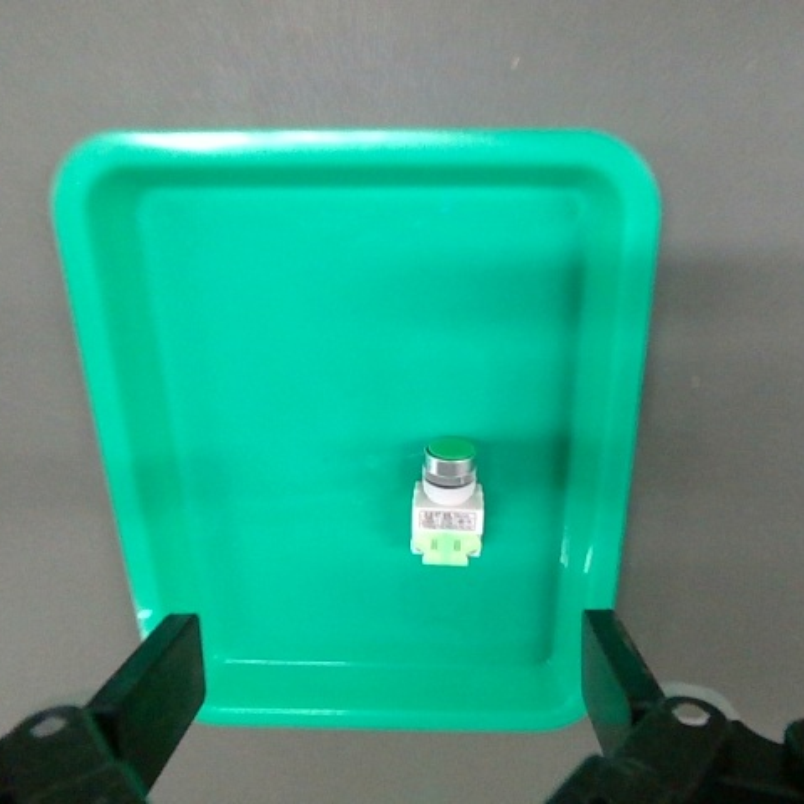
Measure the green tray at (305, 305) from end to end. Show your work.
Real size: about 26.3 cm
Endpoints: (97, 430), (635, 430)
Apparent size = 635 - 97 = 538 px
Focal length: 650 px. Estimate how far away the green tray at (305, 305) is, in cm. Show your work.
Distance from the camera = focal length * real size / apparent size = 650 * 26.3 / 538 = 31.8 cm
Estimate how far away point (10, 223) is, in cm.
30.8
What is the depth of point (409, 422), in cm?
34.3
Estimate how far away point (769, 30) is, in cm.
27.1
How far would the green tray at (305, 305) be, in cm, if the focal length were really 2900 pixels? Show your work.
Distance from the camera = focal length * real size / apparent size = 2900 * 26.3 / 538 = 141.8 cm
